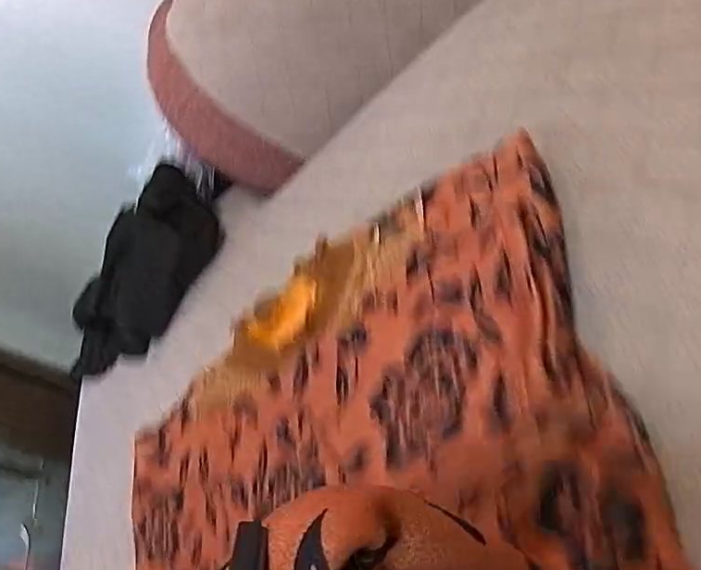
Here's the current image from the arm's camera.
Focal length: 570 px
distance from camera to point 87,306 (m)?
Around 0.716 m
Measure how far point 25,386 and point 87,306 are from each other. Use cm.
Around 63.2 cm
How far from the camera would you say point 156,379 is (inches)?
Around 25.2 in
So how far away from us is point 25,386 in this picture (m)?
Around 1.160 m
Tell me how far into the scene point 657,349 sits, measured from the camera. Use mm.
Around 234 mm
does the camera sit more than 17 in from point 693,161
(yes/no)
No
